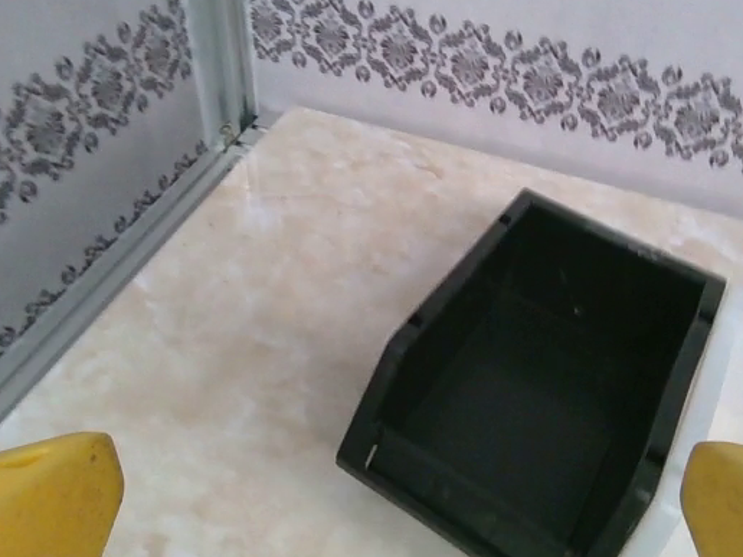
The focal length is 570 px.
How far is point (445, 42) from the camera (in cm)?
44.6
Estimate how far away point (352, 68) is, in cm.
48.8
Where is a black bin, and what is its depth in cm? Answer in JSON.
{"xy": [514, 420], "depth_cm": 31.5}
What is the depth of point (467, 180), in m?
0.467
